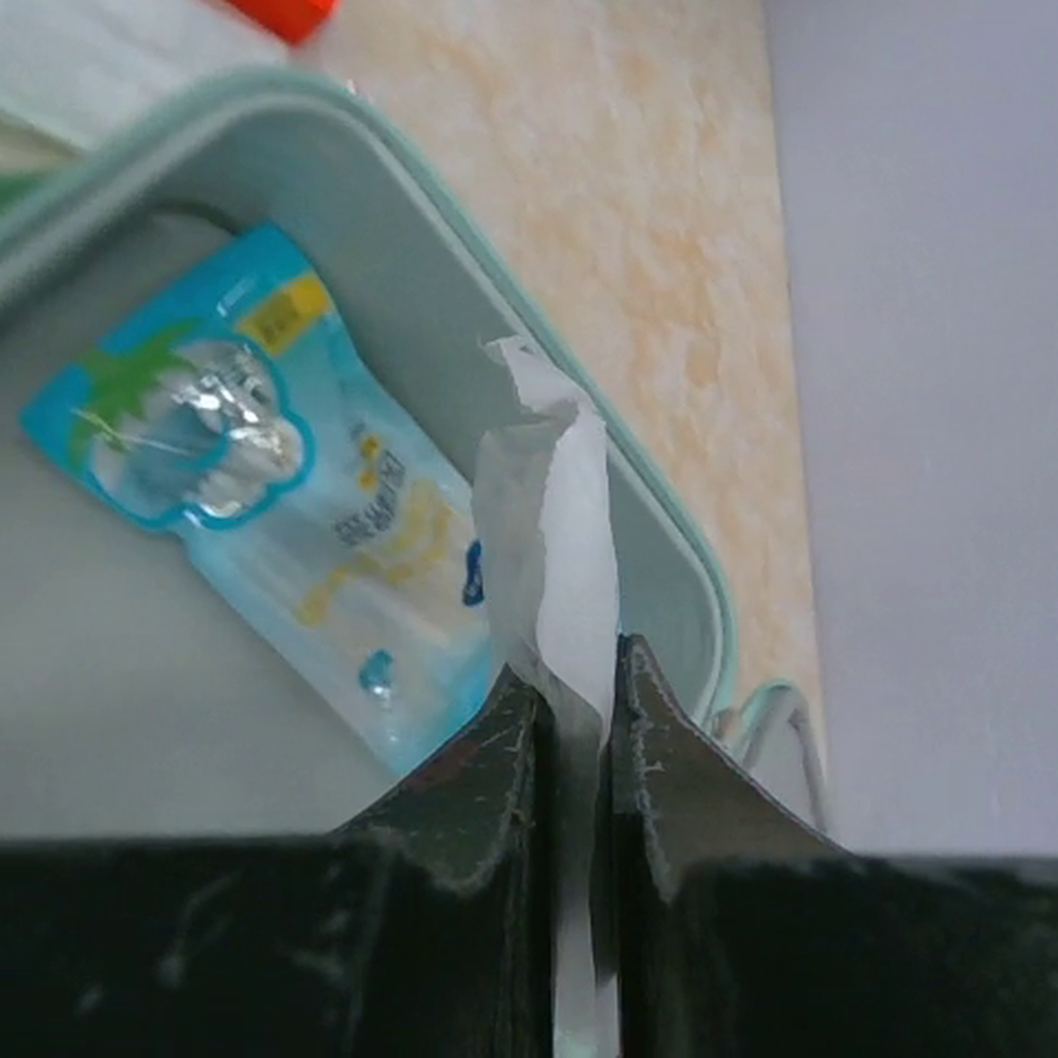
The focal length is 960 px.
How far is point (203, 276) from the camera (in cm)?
25.6
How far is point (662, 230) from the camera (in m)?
0.450
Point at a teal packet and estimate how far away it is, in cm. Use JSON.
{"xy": [221, 419], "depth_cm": 25.5}
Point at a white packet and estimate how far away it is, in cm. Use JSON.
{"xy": [558, 627], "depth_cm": 11.7}
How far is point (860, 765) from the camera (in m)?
0.492
